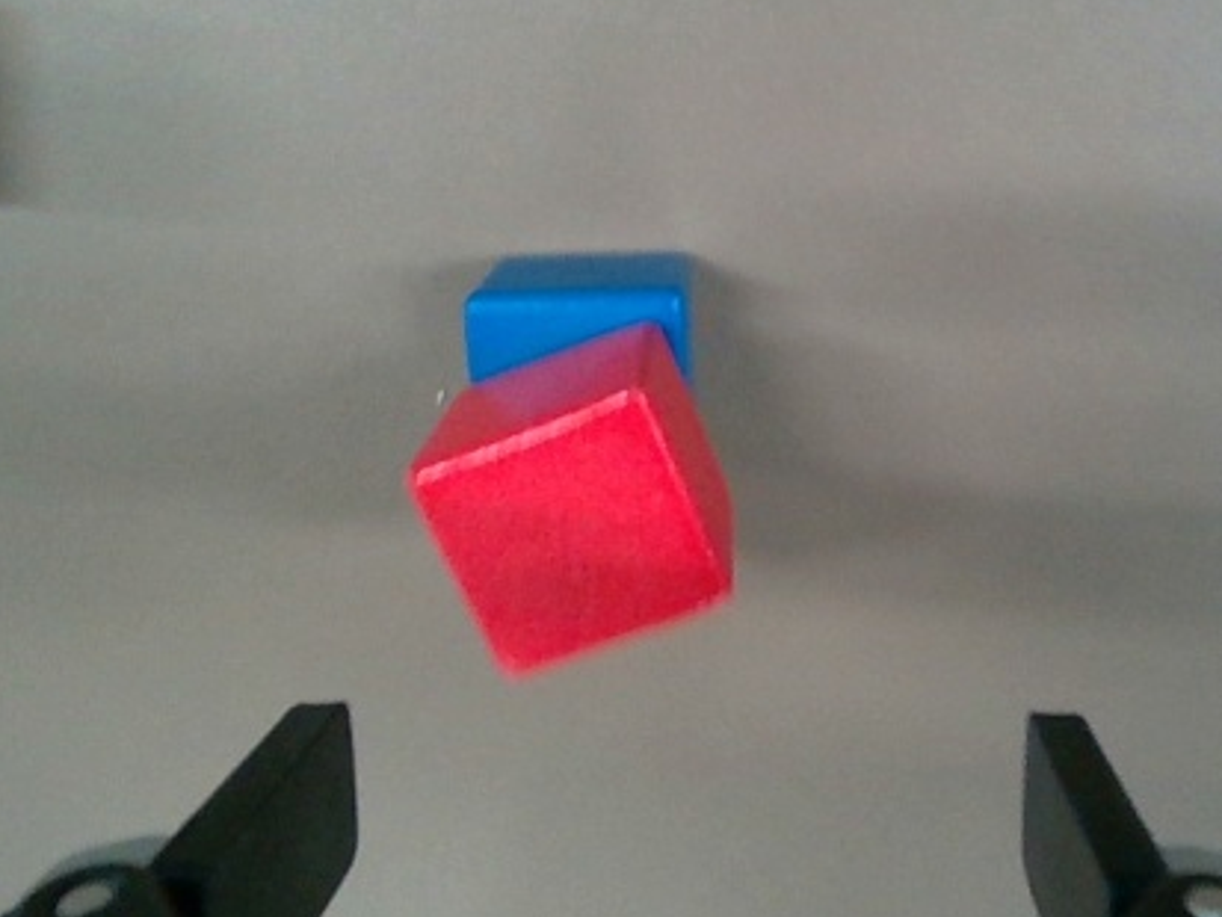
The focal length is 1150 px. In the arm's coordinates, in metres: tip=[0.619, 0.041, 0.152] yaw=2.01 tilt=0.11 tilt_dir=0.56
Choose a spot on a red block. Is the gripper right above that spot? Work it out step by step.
Red block: pixel (572, 536)
Where the gripper would land: (714, 558)
Gap right in the picture ≈ -0.027 m
Gap up in the picture ≈ 0.005 m
Picture right, in the arm's axes = (cos(yaw), sin(yaw)) = (cos(2.01), sin(2.01)) = (-0.425, 0.905)
Picture up, in the arm's axes = (-sin(yaw), cos(yaw)) = (-0.905, -0.425)
Move = gap right · picture right + gap up · picture up = -0.027 · (-0.425, 0.905) + 0.005 · (-0.905, -0.425) = (0.007, -0.027) m
Target = tip + move = (0.619, 0.041) + (0.007, -0.027) = (0.626, 0.014) m
Distance to move = √(0.007² + (-0.027)²) = 0.028 m
Lined up (within 0.02 m)? 0.028 ≥ 0.02, so no
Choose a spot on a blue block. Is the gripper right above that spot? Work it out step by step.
Blue block: pixel (587, 312)
Where the gripper would land: (714, 558)
Gap right in the picture ≈ -0.030 m
Gap up in the picture ≈ 0.040 m
Picture right, in the arm's axes = (cos(yaw), sin(yaw)) = (cos(2.01), sin(2.01)) = (-0.425, 0.905)
Picture up, in the arm's axes = (-sin(yaw), cos(yaw)) = (-0.905, -0.425)
Move = gap right · picture right + gap up · picture up = -0.030 · (-0.425, 0.905) + 0.040 · (-0.905, -0.425) = (-0.023, -0.044) m
Target = tip + move = (0.619, 0.041) + (-0.023, -0.044) = (0.596, -0.003) m
Distance to move = √((-0.023)² + (-0.044)²) = 0.050 m
Lined up (within 0.02 m)? 0.050 ≥ 0.02, so no
